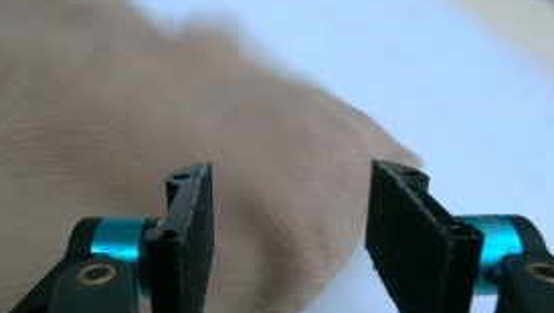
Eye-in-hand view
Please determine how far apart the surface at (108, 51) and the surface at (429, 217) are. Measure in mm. 210
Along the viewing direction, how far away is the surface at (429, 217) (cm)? 8
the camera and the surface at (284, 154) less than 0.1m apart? No.
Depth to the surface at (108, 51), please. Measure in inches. 9
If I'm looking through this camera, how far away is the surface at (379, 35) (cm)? 26
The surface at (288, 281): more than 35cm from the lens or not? No.
